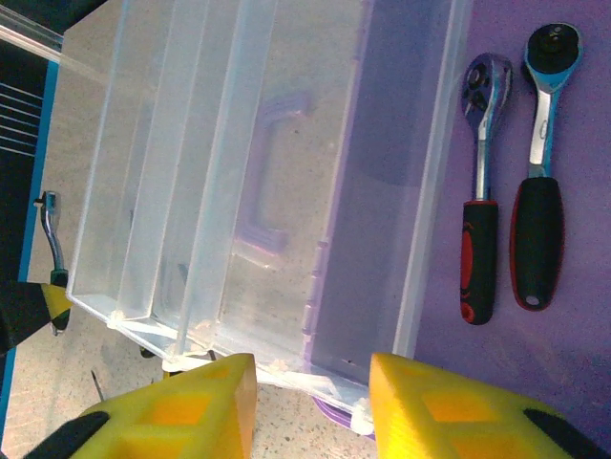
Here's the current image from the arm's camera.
Prompt: please estimate depth for point column 155, row 196
Report lengths in centimetres. Digits only.
Response: 20.6

Prompt: Is point column 479, row 73 less than 9.1 centimetres from the camera? (yes/no)
Response: no

Prompt: How far is point column 144, row 186 from me, looking through this camera? Report lengths in centimetres. Digits only.
Response: 20.1

Prompt: How much distance separates the camera from point column 383, row 124? Report lengths in centimetres. Digits only.
Response: 26.2

